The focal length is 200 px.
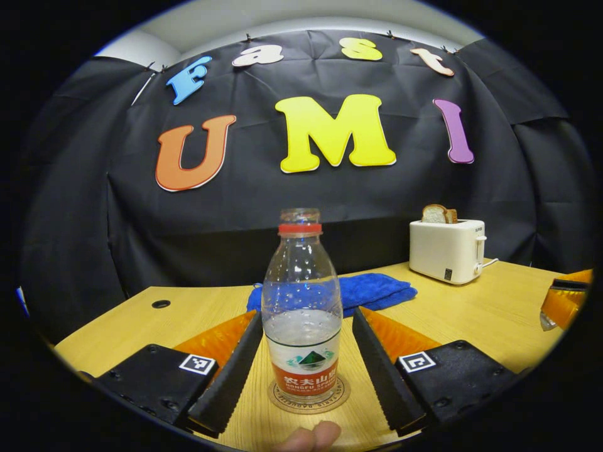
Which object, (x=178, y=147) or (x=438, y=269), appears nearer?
(x=438, y=269)

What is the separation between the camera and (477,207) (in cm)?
53.3

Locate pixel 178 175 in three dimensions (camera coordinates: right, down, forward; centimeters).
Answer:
(-36.3, -17.0, 49.6)

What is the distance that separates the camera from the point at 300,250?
0.12 metres

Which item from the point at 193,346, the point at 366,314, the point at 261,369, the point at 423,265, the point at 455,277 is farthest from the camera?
the point at 423,265

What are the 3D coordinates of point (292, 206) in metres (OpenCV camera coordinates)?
(-0.023, -0.055, 0.491)

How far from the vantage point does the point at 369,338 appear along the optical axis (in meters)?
0.10

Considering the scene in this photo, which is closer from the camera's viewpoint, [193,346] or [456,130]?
[193,346]

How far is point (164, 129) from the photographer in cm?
50.2

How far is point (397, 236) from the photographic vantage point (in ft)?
1.74

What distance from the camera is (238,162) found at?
49.7 cm

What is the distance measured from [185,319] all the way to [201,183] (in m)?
0.39

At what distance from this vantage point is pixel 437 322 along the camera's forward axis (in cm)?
21.9

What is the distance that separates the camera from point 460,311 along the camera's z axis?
227mm

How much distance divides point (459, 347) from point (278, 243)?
46.1 centimetres

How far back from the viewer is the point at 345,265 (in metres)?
0.52

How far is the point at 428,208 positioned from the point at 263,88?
2.147 feet

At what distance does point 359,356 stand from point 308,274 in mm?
168

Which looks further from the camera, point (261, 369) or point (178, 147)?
point (178, 147)

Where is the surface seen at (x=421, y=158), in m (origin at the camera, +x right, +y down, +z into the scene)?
(0.376, -0.246, 0.520)

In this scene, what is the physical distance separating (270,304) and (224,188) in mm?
449

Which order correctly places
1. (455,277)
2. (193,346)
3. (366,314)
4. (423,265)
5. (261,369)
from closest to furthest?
(193,346) < (366,314) < (261,369) < (455,277) < (423,265)

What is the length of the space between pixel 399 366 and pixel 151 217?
0.66 m
